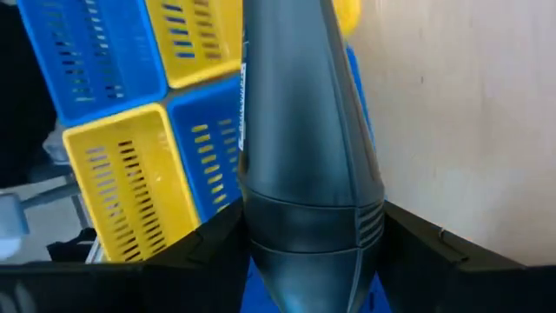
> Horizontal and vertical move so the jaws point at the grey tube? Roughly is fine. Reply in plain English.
0 cm to the left and 3 cm up to line up with the grey tube.
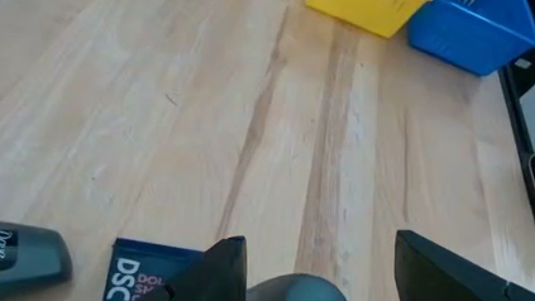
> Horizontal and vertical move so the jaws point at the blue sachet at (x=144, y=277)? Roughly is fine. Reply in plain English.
8 cm to the left and 6 cm down to line up with the blue sachet at (x=144, y=277).
